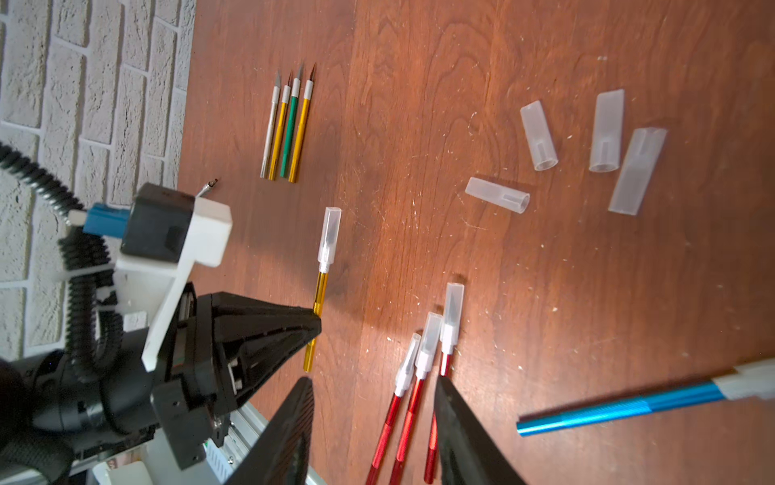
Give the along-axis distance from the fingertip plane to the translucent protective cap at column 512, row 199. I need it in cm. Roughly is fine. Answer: 10 cm
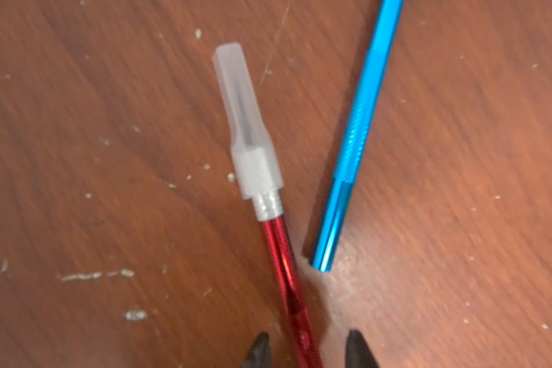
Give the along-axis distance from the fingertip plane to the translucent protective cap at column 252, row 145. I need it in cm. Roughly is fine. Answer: 3 cm
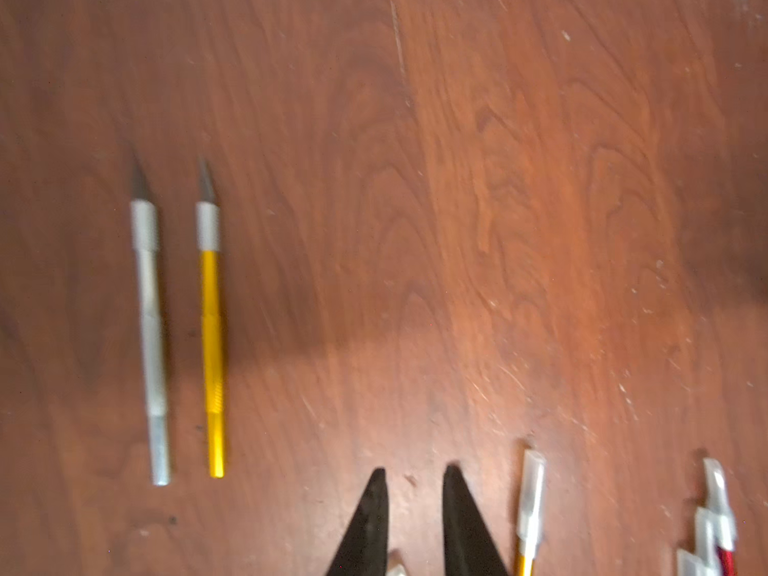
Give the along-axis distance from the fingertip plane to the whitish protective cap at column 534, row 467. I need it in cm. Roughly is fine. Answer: 6 cm
